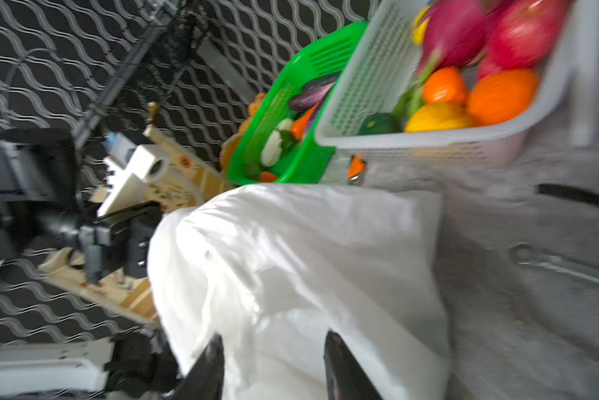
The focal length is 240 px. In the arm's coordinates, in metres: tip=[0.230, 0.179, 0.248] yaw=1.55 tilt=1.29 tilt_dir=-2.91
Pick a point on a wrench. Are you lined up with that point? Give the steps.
Wrench: at (524, 255)
Spot straight below the gripper: (436, 399)
Offset right in the picture ≈ 0.121 m
Offset up in the picture ≈ 0.097 m
Picture right, in the arm's axes = (cos(yaw), sin(yaw)) = (cos(1.55), sin(1.55)) = (0.021, 1.000)
Picture up, in the arm's axes = (-sin(yaw), cos(yaw)) = (-1.000, 0.021)
Move = offset right × picture right + offset up × picture up = 0.121 × (0.021, 1.000) + 0.097 × (-1.000, 0.021) = (-0.094, 0.123) m
New position = tip + move = (0.230, 0.179) + (-0.094, 0.123) = (0.136, 0.302) m
Distance to move = √((-0.094)² + 0.123²) = 0.155 m
Lined up (within 0.02 m)? 0.155 ≥ 0.02, so no
